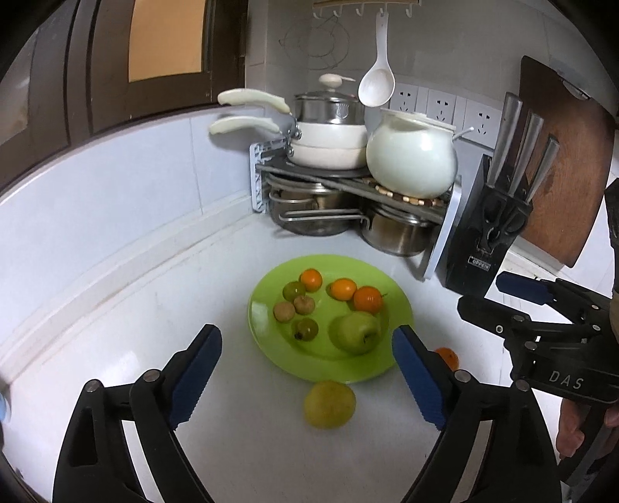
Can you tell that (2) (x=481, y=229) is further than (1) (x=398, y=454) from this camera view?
Yes

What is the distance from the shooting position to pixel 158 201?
0.355m

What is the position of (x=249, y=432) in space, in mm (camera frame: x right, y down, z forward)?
(-59, 175, 193)

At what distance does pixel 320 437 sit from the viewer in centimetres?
19.3

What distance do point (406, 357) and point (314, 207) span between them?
365 mm

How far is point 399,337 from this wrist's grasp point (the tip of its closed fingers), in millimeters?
52

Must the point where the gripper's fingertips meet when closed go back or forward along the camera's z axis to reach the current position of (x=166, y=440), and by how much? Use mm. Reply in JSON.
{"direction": "back", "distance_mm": 90}

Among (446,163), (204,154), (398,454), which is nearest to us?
(398,454)

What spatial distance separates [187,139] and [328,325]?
0.391 meters

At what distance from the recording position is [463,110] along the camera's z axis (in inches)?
13.22

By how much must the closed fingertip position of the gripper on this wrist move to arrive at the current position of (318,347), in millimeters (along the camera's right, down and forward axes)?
(15, 70, 147)

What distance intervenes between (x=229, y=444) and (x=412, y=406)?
0.203 metres

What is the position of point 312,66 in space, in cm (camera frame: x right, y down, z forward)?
(1.3, -43.1, 39.4)

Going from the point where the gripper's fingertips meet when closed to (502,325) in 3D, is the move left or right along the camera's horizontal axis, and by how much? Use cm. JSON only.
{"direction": "right", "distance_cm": 11.0}

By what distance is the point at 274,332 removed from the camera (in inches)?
11.11

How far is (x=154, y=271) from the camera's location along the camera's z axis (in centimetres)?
37.7

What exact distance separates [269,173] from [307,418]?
41.8 cm

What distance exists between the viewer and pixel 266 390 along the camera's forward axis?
0.769ft

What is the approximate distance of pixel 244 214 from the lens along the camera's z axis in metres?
0.529

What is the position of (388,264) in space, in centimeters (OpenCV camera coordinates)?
(15.0, 0.4, 42.2)

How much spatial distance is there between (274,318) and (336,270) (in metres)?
0.136

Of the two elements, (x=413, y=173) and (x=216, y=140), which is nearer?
(x=413, y=173)

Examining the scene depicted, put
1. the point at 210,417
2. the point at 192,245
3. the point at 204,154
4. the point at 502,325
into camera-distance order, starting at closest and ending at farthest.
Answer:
the point at 502,325
the point at 210,417
the point at 204,154
the point at 192,245

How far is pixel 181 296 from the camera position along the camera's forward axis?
33.7cm

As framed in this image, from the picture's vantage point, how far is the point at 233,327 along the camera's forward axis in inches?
11.83

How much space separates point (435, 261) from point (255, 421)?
33.7 centimetres
